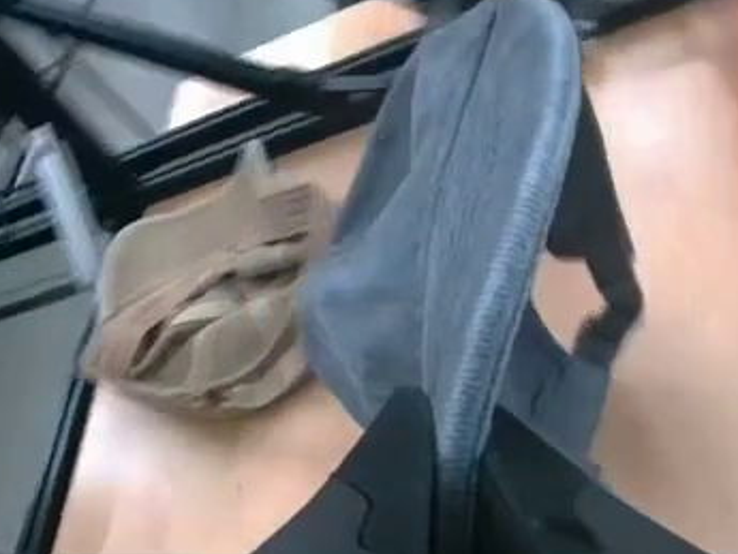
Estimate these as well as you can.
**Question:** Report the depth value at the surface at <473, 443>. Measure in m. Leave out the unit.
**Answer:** 0.085

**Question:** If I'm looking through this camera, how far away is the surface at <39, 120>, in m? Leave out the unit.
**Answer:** 0.575

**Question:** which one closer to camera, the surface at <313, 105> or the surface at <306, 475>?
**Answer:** surface at <306, 475>

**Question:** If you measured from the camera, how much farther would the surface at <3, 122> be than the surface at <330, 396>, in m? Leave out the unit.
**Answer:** 0.150

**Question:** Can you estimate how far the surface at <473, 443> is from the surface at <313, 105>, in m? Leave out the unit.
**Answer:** 0.518

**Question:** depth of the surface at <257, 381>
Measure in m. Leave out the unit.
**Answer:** 0.411

